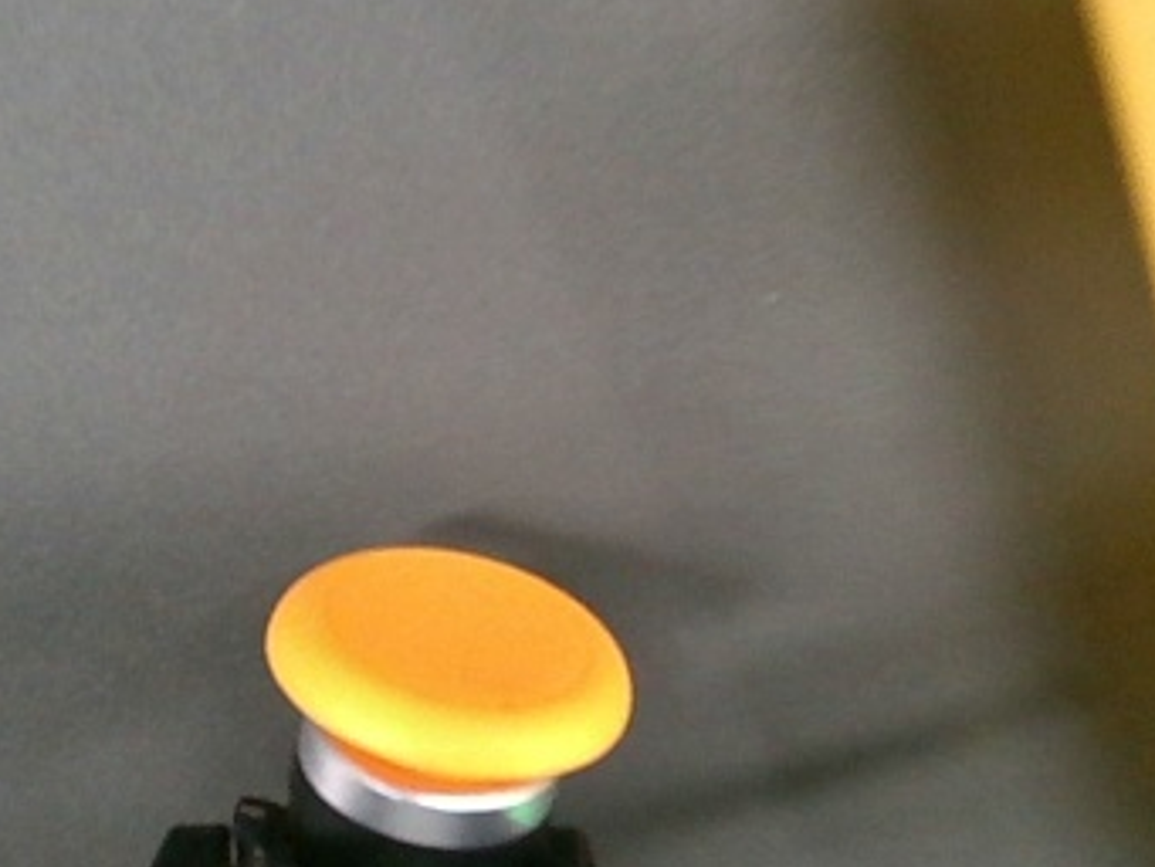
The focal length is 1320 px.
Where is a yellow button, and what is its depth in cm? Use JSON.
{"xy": [458, 672], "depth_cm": 14.2}
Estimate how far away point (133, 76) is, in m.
0.150
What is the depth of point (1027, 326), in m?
0.158
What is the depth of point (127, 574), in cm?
17.0
